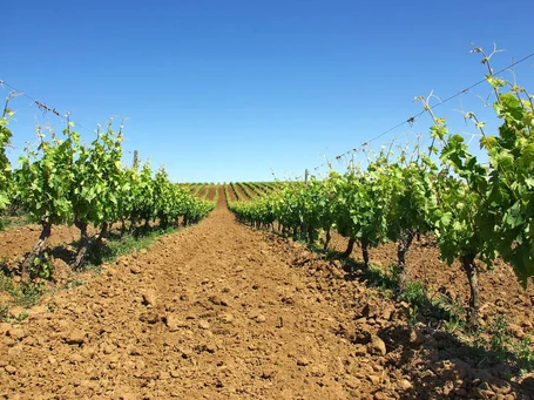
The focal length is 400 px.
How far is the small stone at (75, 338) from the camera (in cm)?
541.0
